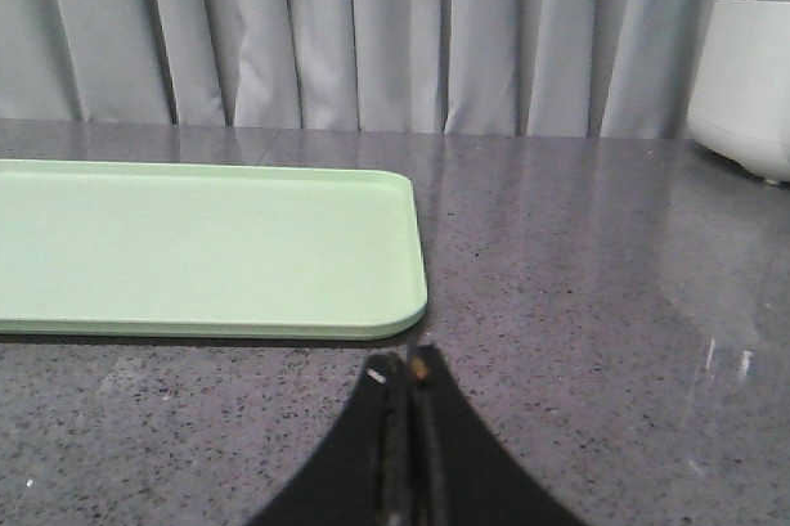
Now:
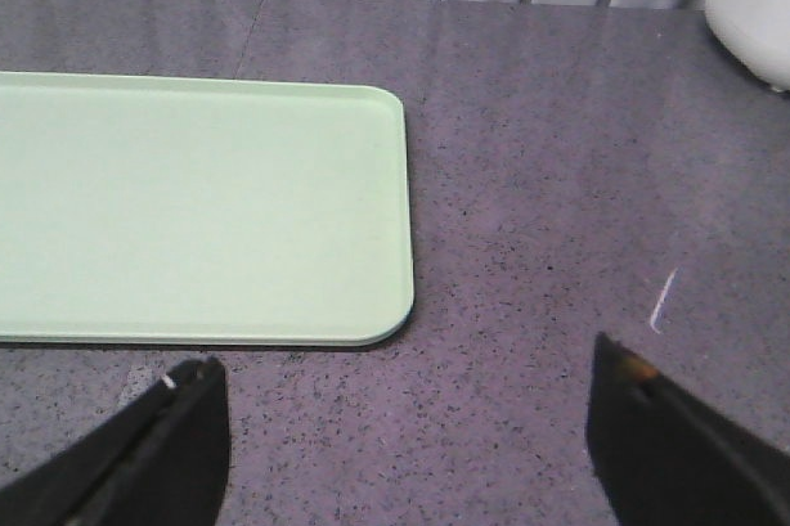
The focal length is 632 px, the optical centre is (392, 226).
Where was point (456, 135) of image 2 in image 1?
[463, 207]
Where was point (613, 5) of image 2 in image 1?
[603, 136]
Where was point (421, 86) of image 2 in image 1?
[428, 178]
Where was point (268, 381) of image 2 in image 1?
[269, 369]
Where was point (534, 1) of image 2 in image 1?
[529, 134]
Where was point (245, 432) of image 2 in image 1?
[240, 409]
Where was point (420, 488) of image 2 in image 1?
hidden
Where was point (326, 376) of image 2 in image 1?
[333, 366]
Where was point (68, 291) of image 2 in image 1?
[63, 301]
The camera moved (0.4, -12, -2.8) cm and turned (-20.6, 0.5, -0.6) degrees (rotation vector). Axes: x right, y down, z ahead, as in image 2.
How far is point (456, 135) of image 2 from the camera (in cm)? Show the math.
In image 1: (463, 207)
Lens distortion: small
Corrected for the turn = (463, 207) rotated by (20.6, -0.5, 0.6) degrees = (464, -33)
Disparity in y = -33 - 135 = -168 px
Pixels from centre = -33 - 226 = -259 px
Depth = (focal length · move down - pixels from centre · move ahead) / disparity = (632 · (-12) - (-259) · (-2.8)) / (-168) = (-7584 - 725.2) / (-168) = -8309.2 / (-168) = 49.5 cm
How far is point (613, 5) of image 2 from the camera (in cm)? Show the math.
In image 1: (603, 136)
Lens distortion: small
Corrected for the turn = (603, 136) rotated by (20.6, -0.5, 0.6) degrees = (626, -117)
Disparity in y = -117 - 5 = -122 px
Pixels from centre = -117 - 226 = -343 px
Depth = (focal length · move down - pixels from centre · move ahead) / disparity = (632 · (-12) - (-343) · (-2.8)) / (-122) = (-7584 - 960.4) / (-122) = -8544.4 / (-122) = 70.0 cm
